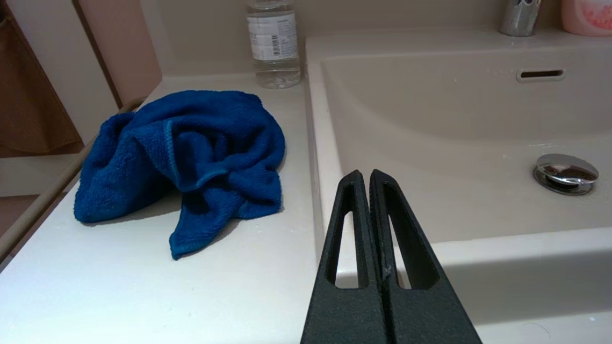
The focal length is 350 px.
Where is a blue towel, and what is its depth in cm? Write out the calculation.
Pixel: (199, 143)
Edges: (74, 215), (282, 134)
Size in pixels = √((282 - 74)² + (215 - 134)²) = 223 px
True size ≈ 17.4 cm
Depth = focal length × true size / size in pixels = 350 × 17.4 / 223 = 27.3 cm
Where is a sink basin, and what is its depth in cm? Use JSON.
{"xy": [443, 105], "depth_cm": 46.1}
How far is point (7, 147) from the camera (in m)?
0.53
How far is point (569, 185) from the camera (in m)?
0.41
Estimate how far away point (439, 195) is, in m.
0.38
